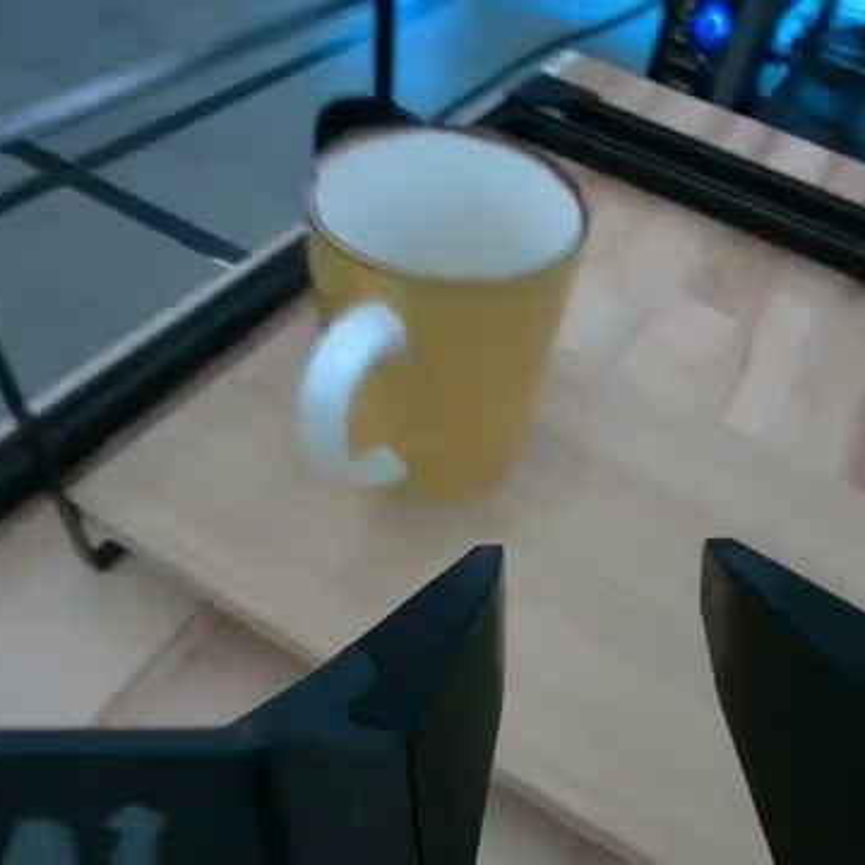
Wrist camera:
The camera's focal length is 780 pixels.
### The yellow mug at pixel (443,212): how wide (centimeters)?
7.8 cm

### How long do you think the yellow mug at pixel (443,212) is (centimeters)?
13.2 cm

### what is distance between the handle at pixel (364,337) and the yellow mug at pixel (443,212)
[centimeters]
6.8 cm

